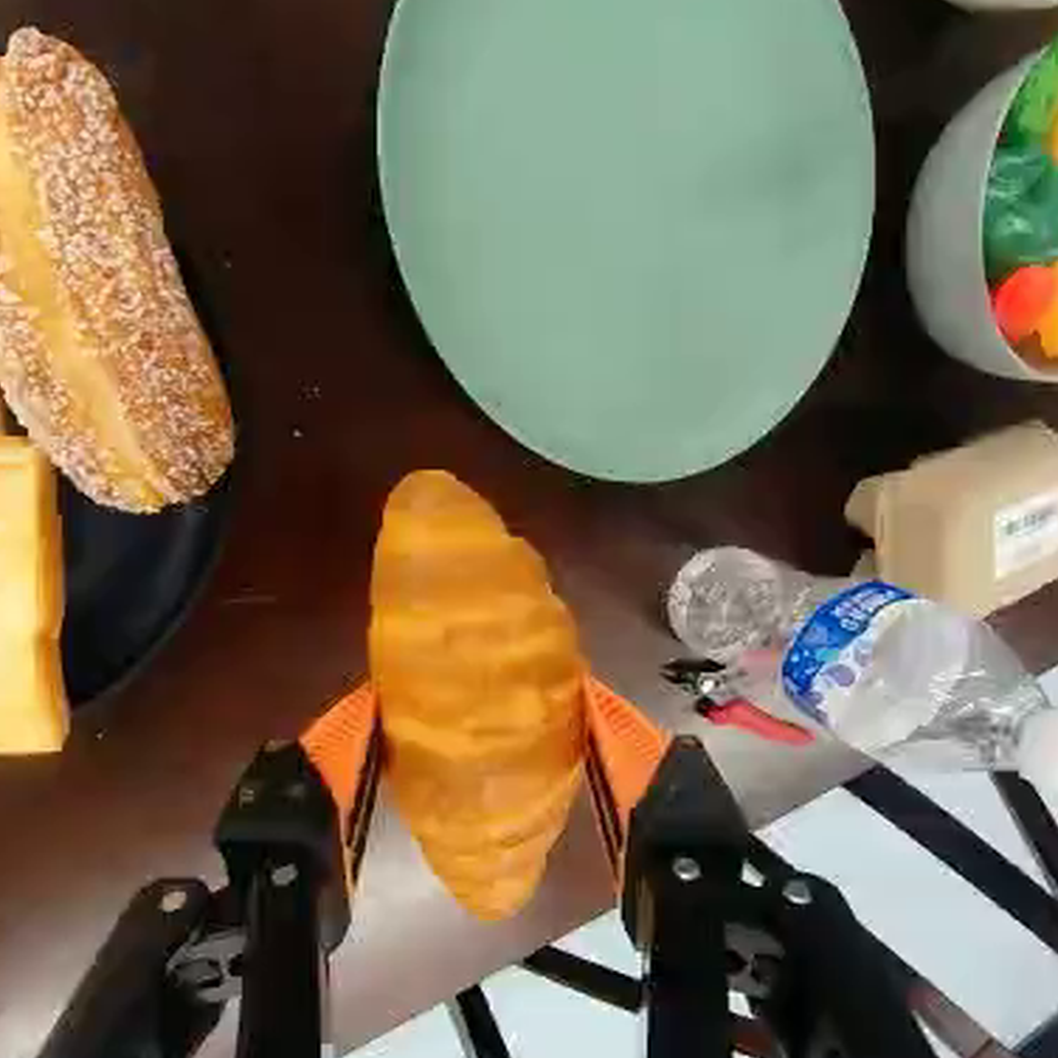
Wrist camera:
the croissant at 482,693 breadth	6 cm
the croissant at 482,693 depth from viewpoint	17 cm
